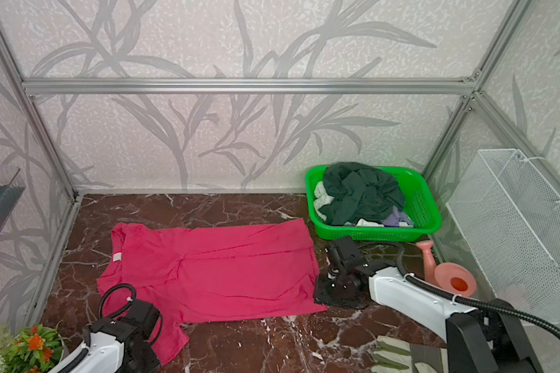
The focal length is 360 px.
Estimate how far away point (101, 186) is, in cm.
126.9
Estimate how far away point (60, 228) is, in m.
1.21
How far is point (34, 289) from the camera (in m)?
1.06
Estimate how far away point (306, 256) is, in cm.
106.4
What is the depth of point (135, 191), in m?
1.28
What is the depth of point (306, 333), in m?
0.92
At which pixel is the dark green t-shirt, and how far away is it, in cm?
(359, 191), 106.5 cm
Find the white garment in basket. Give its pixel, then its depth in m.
(322, 198), 1.186 m
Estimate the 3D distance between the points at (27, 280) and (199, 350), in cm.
54.0
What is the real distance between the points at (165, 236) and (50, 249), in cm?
37.4
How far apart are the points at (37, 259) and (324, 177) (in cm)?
91.3
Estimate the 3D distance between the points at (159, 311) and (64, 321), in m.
0.35
